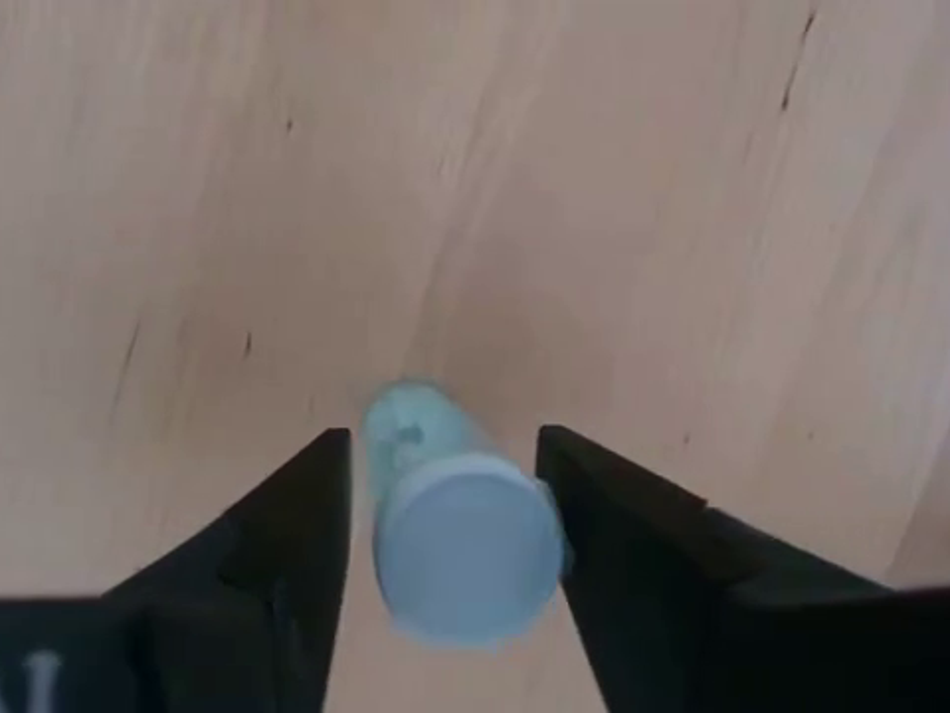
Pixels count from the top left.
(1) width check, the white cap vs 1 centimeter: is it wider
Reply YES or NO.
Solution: YES
